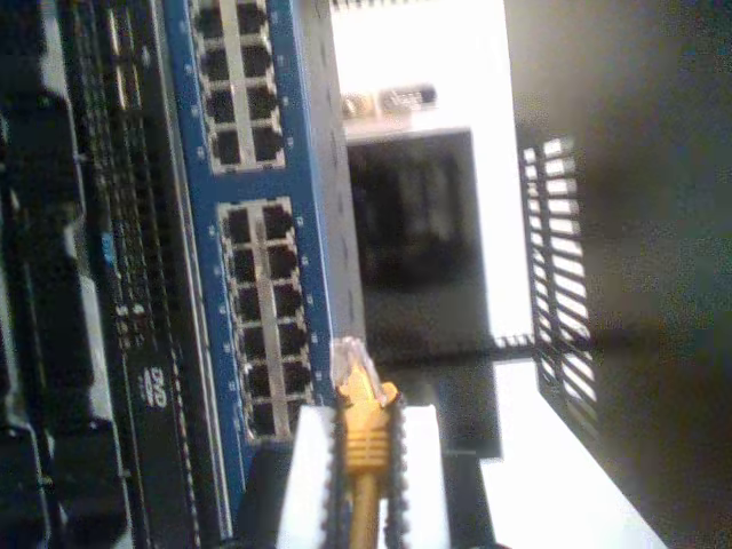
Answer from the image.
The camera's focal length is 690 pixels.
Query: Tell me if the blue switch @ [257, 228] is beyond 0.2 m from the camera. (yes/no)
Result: Yes
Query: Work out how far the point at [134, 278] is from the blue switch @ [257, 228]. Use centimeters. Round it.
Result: 4 cm
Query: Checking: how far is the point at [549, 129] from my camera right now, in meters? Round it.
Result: 0.51 m
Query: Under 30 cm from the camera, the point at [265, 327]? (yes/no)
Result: Yes
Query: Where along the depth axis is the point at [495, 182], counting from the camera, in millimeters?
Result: 622 mm
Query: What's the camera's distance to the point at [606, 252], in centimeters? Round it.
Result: 42 cm
